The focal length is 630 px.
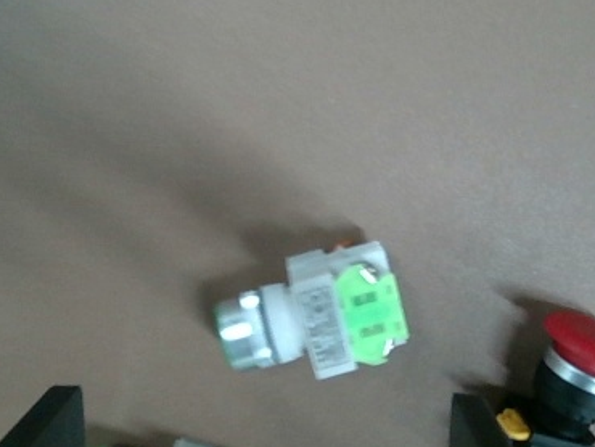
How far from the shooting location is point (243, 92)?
0.713ft

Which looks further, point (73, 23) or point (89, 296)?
point (89, 296)

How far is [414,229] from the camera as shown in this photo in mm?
234

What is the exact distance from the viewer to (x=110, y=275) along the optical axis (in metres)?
0.231

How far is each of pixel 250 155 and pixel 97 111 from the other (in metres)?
0.055

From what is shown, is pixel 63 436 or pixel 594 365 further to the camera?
pixel 594 365

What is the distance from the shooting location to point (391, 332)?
21.1 centimetres

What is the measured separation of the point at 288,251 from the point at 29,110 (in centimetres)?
10.4

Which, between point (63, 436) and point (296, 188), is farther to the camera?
point (296, 188)

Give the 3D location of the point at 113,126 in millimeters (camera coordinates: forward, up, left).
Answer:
(217, 34, 64)

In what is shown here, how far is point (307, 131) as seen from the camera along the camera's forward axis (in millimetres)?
222

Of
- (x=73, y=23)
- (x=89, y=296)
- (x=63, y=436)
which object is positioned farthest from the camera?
(x=89, y=296)

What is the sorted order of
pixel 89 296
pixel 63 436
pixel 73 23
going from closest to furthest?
pixel 63 436 < pixel 73 23 < pixel 89 296

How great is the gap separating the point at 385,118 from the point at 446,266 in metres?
0.062

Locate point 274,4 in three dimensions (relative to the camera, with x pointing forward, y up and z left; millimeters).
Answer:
(211, 75, 8)

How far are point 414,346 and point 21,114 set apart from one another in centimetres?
16.8

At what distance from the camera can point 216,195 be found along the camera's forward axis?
226 millimetres

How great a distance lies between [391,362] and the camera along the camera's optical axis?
24.7cm

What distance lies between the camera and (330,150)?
0.225m

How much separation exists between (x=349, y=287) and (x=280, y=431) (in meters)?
0.079

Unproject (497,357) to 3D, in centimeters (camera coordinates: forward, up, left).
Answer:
(25.0, -5.3, -8.0)

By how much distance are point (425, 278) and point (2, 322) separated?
159 mm

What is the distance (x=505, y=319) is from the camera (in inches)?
9.68
